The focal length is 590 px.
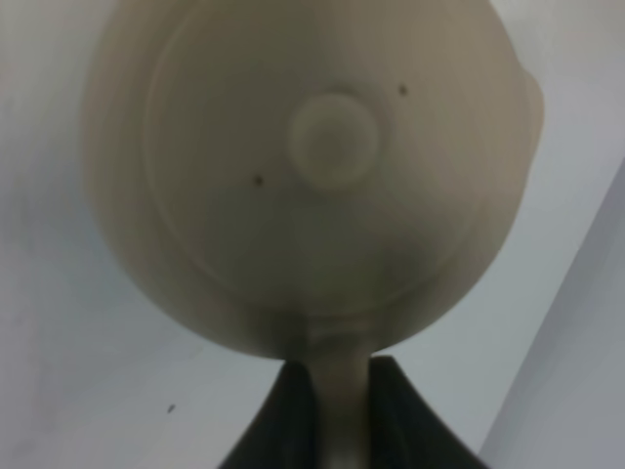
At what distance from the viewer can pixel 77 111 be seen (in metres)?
0.18

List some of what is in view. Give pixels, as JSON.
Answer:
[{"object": "brown teapot", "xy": [312, 166]}]

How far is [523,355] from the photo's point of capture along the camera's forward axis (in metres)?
0.53

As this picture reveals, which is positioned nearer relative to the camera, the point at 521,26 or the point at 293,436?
the point at 293,436

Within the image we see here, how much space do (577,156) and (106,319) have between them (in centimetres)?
30.3

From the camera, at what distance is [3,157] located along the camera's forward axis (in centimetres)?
17.2

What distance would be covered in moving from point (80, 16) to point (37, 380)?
0.440ft

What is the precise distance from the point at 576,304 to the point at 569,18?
0.919 ft

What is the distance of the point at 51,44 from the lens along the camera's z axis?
0.540 ft

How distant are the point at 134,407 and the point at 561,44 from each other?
0.889 feet

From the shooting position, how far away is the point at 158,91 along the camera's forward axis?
0.573 ft

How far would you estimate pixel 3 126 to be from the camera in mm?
168

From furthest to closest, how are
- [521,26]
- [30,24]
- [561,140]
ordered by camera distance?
[561,140], [521,26], [30,24]

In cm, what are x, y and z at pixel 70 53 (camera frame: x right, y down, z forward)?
(-6.9, -5.1, 16.9)

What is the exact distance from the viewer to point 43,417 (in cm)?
23.5

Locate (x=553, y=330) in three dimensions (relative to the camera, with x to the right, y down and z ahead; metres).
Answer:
(0.208, 0.083, 0.523)

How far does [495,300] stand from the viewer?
43.0cm

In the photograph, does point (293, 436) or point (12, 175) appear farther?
point (12, 175)
